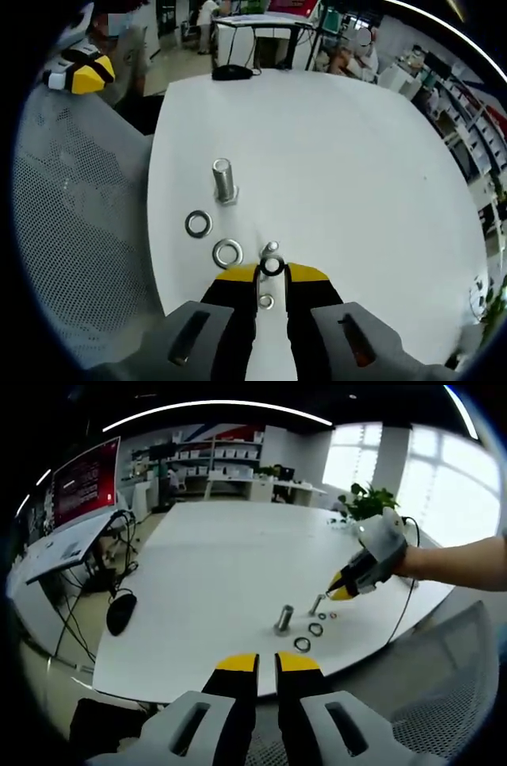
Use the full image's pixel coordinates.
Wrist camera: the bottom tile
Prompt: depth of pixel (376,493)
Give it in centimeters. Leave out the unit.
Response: 78.1

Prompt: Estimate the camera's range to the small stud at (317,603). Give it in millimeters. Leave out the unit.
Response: 366

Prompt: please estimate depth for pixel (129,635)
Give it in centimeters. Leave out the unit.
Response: 25.7

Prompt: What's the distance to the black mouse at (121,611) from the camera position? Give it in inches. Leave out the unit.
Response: 10.7

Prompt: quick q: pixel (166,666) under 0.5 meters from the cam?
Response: yes

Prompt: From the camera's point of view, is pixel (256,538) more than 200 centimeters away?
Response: no

